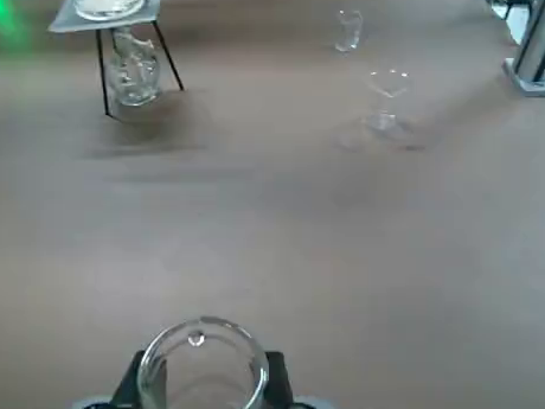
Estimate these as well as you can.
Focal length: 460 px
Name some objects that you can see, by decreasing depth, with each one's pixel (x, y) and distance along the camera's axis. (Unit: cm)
1. small clear glass: [350, 21]; 74.1 cm
2. small clear glass: [389, 87]; 62.8 cm
3. small clear glass: [133, 68]; 61.0 cm
4. clear wine glass: [384, 116]; 58.5 cm

